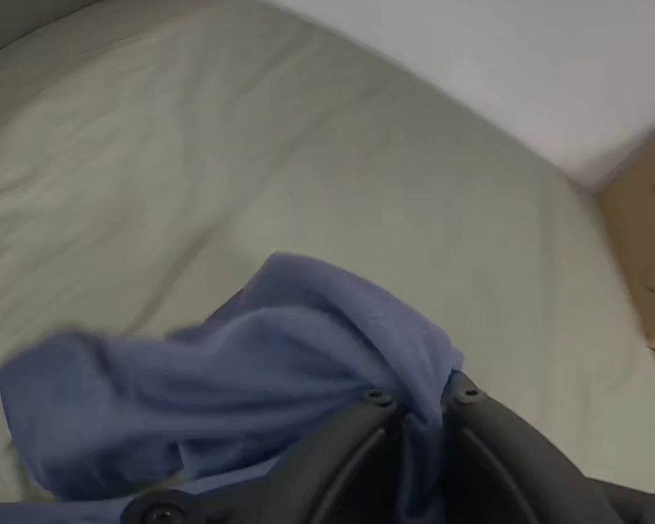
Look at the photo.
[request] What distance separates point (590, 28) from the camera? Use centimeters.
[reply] 59.3 cm, roughly.
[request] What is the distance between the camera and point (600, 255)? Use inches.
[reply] About 28.4 in from the camera.
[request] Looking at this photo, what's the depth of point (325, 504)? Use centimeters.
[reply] Approximately 5.9 cm.
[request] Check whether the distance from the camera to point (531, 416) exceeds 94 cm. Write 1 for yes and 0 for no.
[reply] 0
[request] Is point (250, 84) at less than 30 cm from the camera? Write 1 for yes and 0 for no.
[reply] 0
